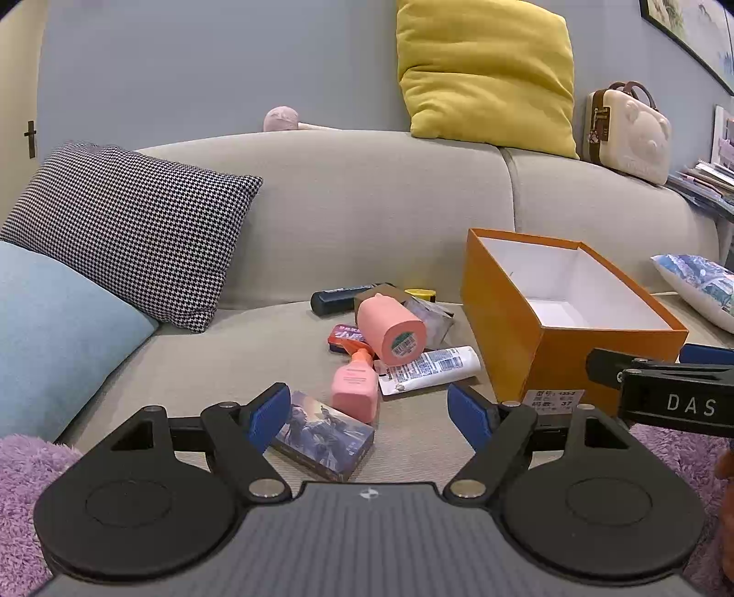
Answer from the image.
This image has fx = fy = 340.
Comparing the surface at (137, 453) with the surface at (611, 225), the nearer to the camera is the surface at (137, 453).
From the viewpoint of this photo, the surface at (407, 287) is 0.565 meters away.
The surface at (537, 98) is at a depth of 0.556 meters.
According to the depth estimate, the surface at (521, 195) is 0.575 meters from the camera.
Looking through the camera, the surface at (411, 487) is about 0.061 meters away.
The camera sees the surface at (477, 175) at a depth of 0.565 meters.
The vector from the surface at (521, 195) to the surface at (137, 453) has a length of 0.665 meters.
